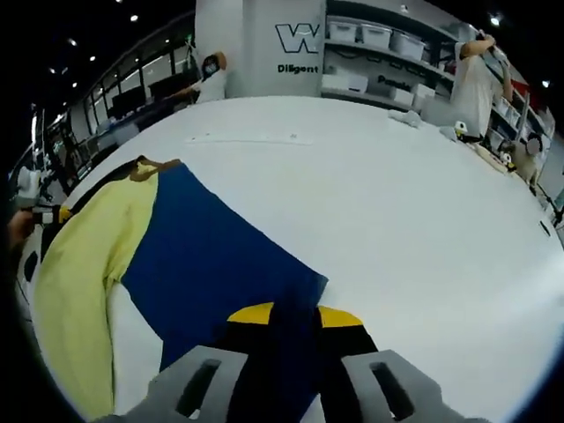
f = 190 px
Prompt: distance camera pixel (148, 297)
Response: 0.112 metres.

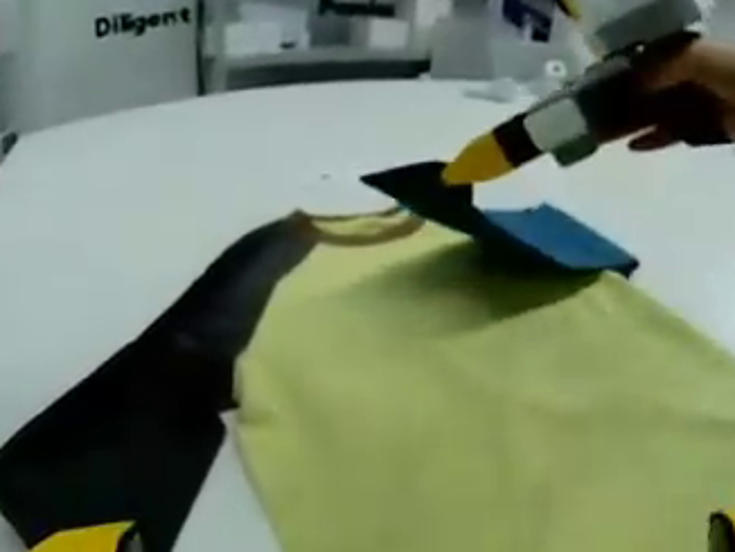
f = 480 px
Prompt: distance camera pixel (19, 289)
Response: 0.353 metres.

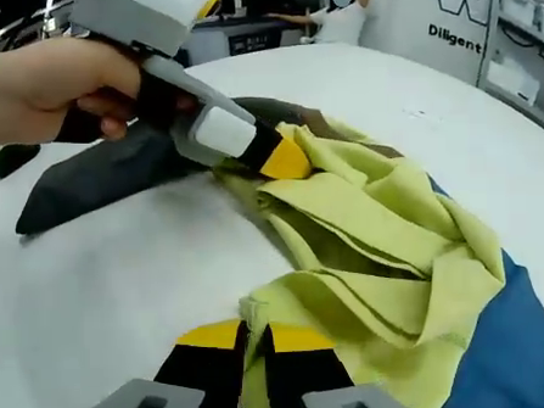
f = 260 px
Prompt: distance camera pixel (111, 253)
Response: 0.149 metres.

